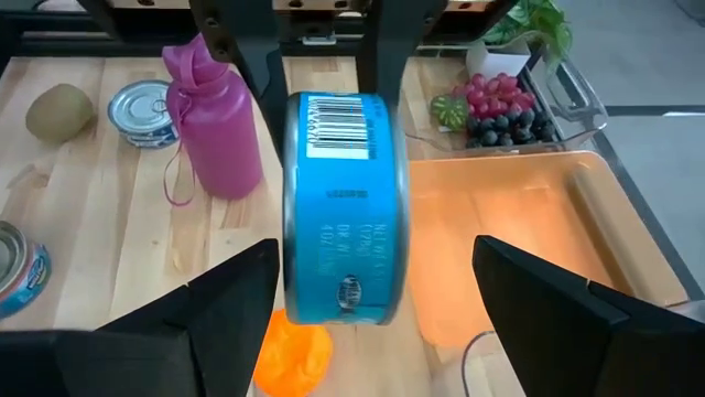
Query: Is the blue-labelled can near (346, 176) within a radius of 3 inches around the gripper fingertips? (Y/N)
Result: Y
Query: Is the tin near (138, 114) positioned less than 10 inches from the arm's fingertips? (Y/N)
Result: N
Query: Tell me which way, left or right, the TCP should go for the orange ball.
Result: left
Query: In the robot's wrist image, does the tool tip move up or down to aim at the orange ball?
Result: down
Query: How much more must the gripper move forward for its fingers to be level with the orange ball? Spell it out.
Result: five inches
